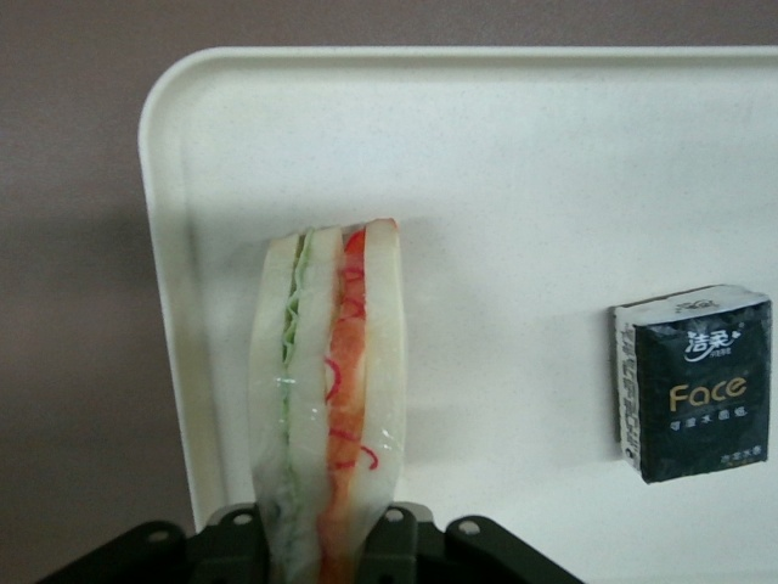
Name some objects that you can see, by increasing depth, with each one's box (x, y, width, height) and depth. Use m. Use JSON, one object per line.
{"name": "black tissue packet", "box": [615, 286, 157, 197], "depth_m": 0.179}
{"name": "white plastic tray", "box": [140, 49, 638, 535], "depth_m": 0.189}

